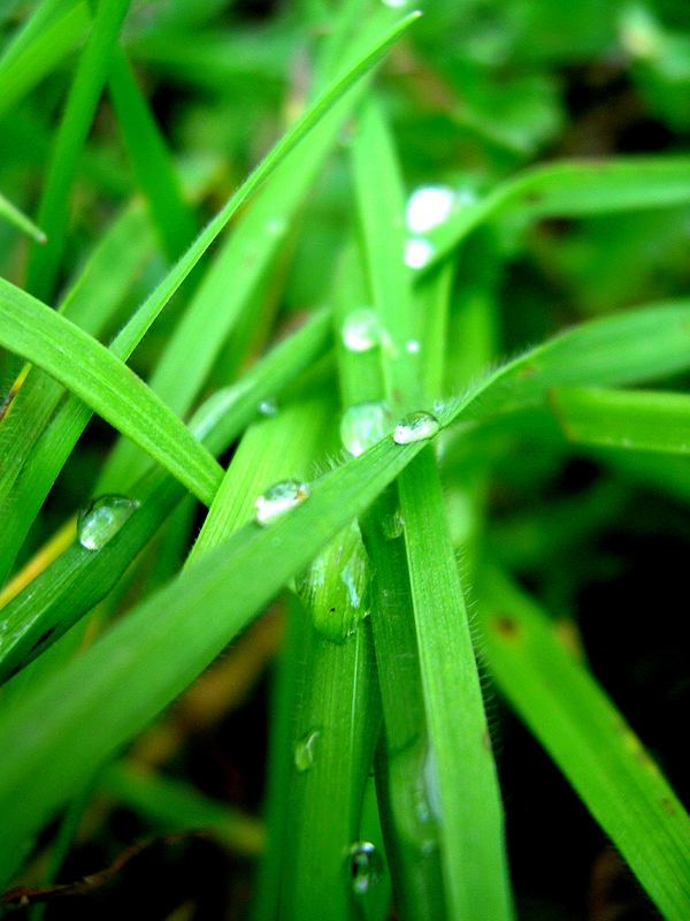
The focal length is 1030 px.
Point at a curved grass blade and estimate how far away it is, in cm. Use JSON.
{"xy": [150, 158], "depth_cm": 9.5}
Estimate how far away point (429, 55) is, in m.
0.12
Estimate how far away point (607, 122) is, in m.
0.13
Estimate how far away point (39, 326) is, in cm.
7.0
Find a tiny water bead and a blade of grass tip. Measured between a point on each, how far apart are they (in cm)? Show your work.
Tiny water bead: at (104, 519), depth ≈ 7.3 cm
Blade of grass tip: at (390, 634), depth ≈ 6.8 cm
Offset across the image ≈ 2.1 cm
Depth offset = 7.3 - 6.8 = 0.5 cm
Distance = sqrt(offset across the image^2 + depth offset^2) = sqrt(2.1^2 + 0.5^2) = 2.2 cm
